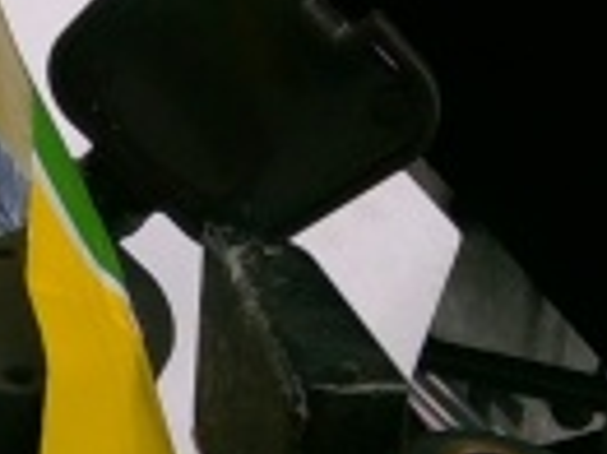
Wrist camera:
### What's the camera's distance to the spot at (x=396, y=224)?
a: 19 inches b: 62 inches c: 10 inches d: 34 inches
a

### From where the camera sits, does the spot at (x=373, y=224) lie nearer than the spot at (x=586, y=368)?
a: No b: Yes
b

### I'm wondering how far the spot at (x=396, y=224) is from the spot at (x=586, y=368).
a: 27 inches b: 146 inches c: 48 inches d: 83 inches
c

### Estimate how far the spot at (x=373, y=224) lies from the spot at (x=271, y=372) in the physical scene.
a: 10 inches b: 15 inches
b

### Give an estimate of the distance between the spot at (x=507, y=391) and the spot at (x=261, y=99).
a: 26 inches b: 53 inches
b

